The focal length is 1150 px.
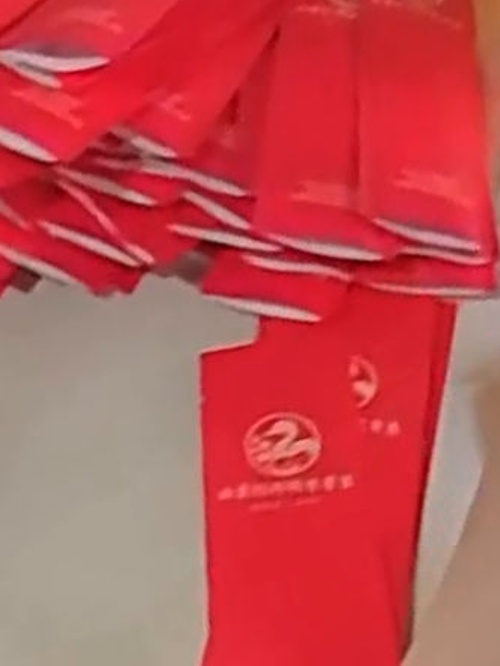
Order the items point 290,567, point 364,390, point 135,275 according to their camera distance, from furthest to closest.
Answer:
point 135,275 → point 364,390 → point 290,567

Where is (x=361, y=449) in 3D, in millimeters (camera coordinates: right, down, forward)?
(51, 53, 528)

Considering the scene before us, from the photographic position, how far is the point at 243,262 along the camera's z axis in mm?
602

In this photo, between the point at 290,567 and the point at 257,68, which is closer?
the point at 290,567

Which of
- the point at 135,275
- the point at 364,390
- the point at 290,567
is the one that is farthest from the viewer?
the point at 135,275

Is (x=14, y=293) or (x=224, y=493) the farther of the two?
(x=14, y=293)

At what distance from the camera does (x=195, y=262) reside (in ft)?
2.000

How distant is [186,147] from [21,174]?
0.086 metres

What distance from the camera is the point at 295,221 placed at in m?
0.576

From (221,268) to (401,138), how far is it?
119mm

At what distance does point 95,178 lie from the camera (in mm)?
601

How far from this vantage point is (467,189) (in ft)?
1.957

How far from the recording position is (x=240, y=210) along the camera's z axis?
595 mm

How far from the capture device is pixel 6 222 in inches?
24.29

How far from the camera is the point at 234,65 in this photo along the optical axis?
62.4 centimetres

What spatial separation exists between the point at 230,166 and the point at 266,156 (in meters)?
0.020

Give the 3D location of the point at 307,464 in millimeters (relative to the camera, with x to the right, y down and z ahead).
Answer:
(26, 59, 521)

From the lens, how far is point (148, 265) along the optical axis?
2.013 feet

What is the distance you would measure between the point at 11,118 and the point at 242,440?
0.647ft

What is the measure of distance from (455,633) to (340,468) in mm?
157

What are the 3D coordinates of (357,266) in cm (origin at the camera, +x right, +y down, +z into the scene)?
(5.5, -3.4, 58.5)

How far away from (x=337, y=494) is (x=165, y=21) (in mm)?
261

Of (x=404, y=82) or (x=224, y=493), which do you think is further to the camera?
(x=404, y=82)
